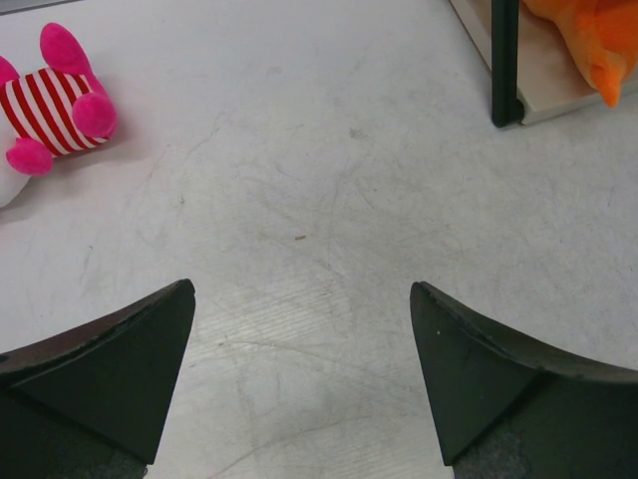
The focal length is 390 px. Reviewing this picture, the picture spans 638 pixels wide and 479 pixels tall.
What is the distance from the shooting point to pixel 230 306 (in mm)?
361

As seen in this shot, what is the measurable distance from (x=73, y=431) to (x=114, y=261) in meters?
0.327

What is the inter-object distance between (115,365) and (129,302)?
29.7 centimetres

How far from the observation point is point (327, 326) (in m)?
0.359

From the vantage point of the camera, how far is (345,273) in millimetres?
374

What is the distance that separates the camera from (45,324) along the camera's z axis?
35.1cm

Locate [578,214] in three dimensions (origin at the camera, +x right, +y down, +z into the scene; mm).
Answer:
(269, -31, 398)

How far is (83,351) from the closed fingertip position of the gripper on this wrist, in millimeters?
81

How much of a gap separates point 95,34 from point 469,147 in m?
0.439

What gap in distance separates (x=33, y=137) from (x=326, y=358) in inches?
12.80

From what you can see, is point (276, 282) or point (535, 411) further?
point (276, 282)

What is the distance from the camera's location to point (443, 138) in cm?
41.8

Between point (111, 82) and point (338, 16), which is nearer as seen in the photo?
point (111, 82)

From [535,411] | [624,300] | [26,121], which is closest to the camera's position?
[535,411]

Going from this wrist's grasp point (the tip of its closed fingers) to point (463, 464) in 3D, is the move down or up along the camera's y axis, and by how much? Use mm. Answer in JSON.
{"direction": "down", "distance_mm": 38}

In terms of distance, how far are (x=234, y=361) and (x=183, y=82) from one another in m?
0.302

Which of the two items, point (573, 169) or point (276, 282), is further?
point (573, 169)

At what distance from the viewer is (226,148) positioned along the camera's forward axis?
1.336ft

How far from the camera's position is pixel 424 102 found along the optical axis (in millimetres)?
430

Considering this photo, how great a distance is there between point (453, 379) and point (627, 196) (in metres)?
0.427

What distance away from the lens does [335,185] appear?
39.9 centimetres

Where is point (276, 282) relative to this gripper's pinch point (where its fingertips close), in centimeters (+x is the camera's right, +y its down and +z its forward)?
(-3.3, 1.9, 22.0)

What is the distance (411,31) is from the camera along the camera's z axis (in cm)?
45.7

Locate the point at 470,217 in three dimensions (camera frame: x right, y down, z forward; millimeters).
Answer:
(154, -27, 394)

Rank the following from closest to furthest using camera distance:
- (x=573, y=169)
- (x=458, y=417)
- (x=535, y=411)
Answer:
1. (x=535, y=411)
2. (x=458, y=417)
3. (x=573, y=169)

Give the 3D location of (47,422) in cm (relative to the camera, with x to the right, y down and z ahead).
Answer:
(-4.8, 3.2, 6.9)

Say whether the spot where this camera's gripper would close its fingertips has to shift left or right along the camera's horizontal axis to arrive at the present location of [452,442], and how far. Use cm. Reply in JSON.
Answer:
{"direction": "right", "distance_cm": 4.1}
